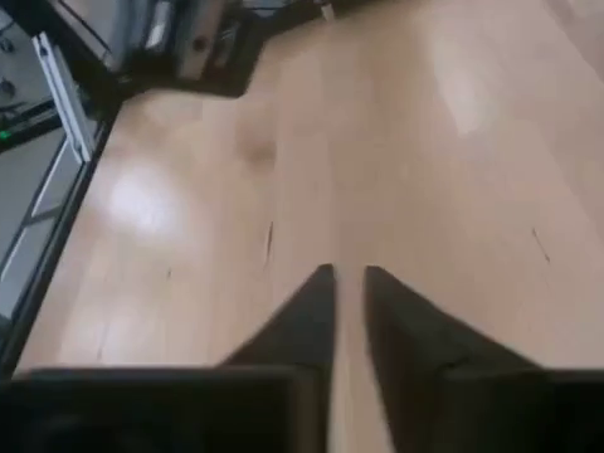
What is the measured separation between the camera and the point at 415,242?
0.248m

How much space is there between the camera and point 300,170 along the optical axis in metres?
0.328

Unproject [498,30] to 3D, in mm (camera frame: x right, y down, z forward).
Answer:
(159, -158, 325)

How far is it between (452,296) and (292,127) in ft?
0.692

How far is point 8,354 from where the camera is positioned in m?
0.341

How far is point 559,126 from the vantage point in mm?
252

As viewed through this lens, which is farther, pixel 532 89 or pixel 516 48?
pixel 516 48

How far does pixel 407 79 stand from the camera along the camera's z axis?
337mm

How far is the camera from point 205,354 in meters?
0.265

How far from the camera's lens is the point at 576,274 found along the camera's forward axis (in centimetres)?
20.0

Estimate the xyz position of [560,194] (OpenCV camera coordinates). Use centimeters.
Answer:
(14.6, -1.8, 22.7)

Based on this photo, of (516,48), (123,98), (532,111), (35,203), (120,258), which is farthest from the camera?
(35,203)

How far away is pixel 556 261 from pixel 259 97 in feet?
1.011

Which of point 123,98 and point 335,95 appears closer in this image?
point 335,95

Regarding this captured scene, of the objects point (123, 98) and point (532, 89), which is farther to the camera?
point (123, 98)

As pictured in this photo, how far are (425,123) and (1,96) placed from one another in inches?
159.79

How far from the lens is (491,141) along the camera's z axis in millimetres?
267

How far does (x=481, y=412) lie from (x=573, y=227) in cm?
20.9

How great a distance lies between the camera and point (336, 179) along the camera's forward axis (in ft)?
1.004

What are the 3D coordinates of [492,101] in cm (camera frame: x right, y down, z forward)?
(13.5, -8.9, 28.6)

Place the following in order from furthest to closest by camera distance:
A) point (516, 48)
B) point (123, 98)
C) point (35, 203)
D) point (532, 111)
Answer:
1. point (35, 203)
2. point (123, 98)
3. point (516, 48)
4. point (532, 111)

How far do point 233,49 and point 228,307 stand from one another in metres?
0.167

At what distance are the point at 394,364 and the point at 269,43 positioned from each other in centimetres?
45.9
